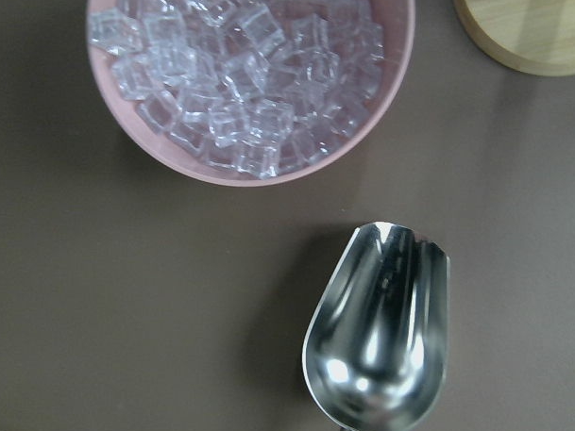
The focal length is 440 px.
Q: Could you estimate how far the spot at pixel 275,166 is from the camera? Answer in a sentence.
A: That's 291 mm.
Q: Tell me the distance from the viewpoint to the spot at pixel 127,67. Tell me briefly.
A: Roughly 291 mm.
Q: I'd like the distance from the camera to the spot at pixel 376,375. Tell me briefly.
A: Estimated at 309 mm.
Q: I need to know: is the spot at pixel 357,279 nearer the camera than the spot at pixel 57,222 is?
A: Yes.
